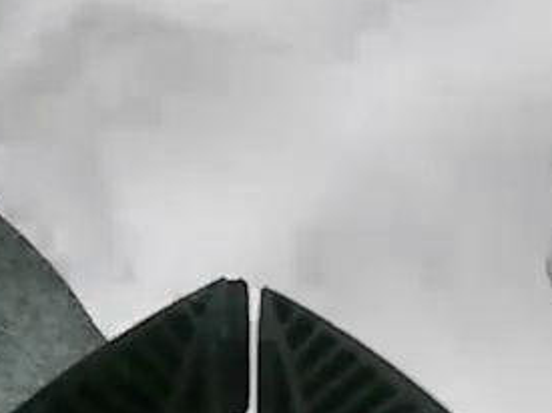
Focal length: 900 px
the white shirt seen at (454,21) distance from lens: 14.8 cm
the point at (506,63) distance from lens: 15.0 cm
the point at (382,399) distance from lens: 10.8 cm
the point at (312,209) distance from lens: 16.4 cm
the point at (15,191) distance from lens: 17.6 cm
the point at (149,133) distance from lens: 16.6 cm
camera range to the point at (300,33): 15.1 cm
